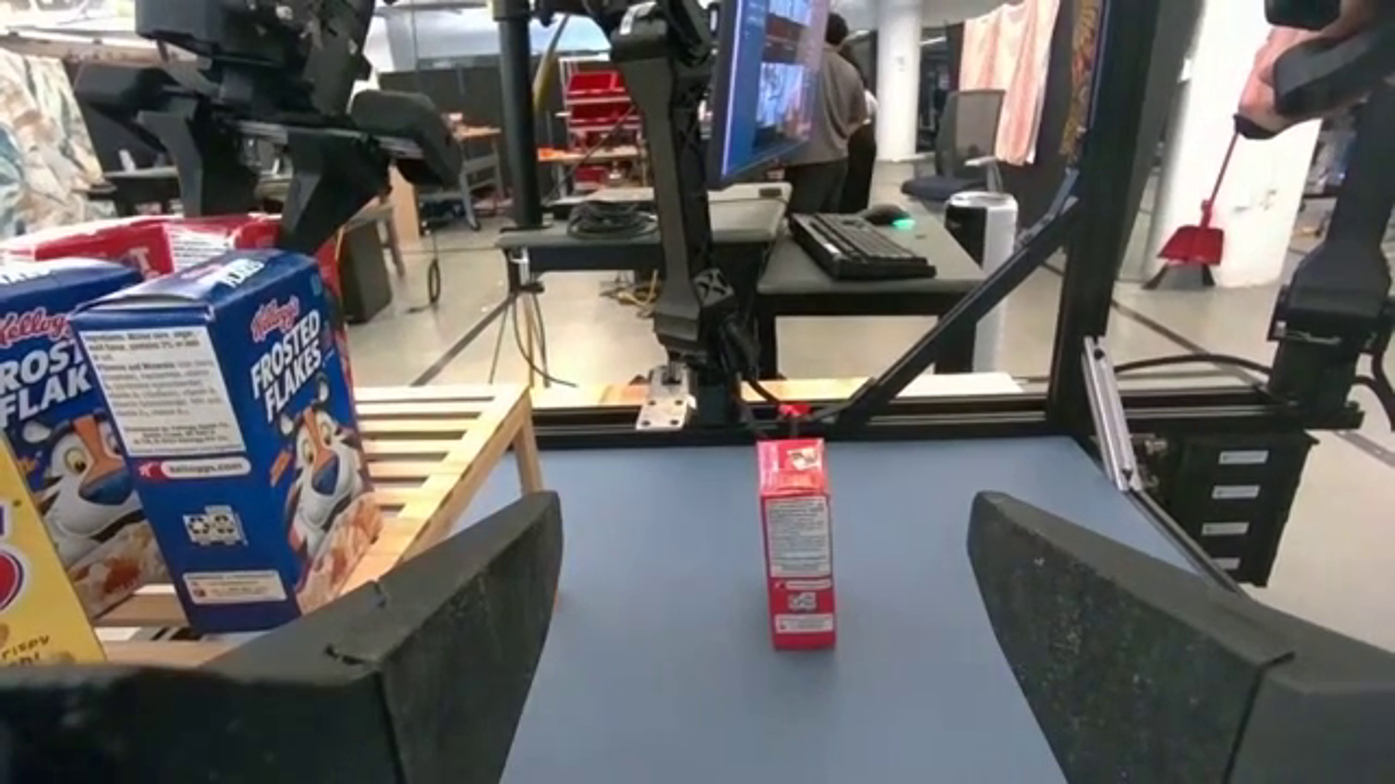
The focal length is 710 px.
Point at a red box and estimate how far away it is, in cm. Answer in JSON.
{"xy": [796, 521], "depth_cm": 41.5}
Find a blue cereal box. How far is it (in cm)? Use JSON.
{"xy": [210, 347], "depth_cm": 20.6}
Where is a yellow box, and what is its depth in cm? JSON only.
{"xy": [46, 630], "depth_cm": 17.5}
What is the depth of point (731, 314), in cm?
70.3
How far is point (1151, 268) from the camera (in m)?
3.770
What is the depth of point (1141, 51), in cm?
57.5
